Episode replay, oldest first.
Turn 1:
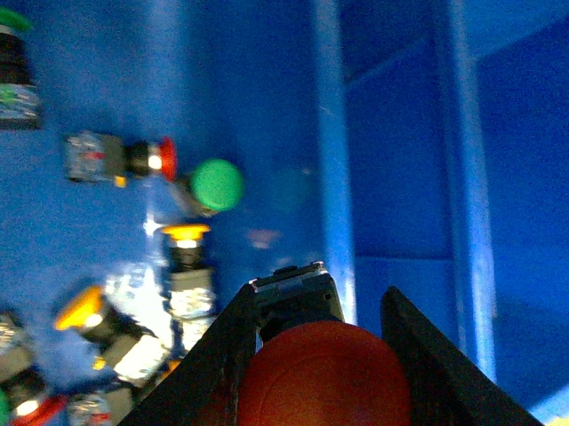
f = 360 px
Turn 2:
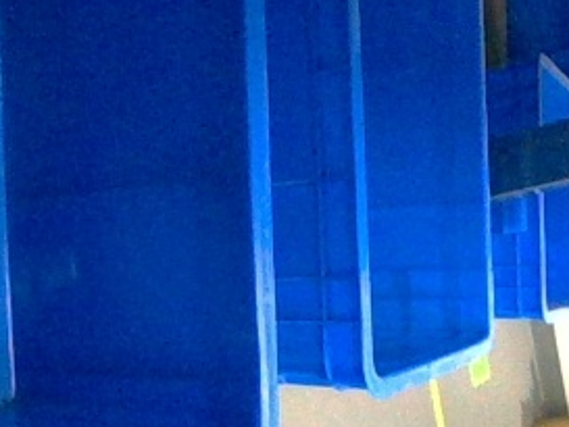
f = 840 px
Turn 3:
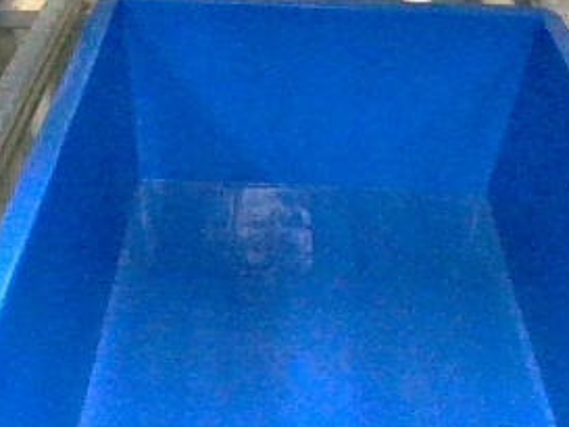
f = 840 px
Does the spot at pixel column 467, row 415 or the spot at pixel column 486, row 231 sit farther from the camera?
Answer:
Farther: the spot at pixel column 486, row 231
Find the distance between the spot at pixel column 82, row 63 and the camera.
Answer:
I'd say 60.3cm.
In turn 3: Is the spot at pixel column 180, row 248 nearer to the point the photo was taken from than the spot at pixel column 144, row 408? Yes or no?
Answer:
No
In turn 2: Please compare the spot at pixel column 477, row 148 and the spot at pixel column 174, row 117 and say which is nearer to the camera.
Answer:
Should be the spot at pixel column 174, row 117.
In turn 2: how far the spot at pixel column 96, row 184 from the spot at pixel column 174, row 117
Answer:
Straight line: 5.9cm.
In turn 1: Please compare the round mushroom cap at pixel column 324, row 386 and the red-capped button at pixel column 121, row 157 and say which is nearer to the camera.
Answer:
That would be the round mushroom cap.
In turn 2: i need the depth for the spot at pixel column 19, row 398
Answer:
Estimated at 45.9cm.
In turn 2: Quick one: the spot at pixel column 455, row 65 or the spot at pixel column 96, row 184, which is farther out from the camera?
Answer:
The spot at pixel column 455, row 65 is deeper.
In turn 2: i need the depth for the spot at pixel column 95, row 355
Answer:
44.1cm or so.
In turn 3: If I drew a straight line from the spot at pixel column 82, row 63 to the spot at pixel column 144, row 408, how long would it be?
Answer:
Straight line: 25.0cm.
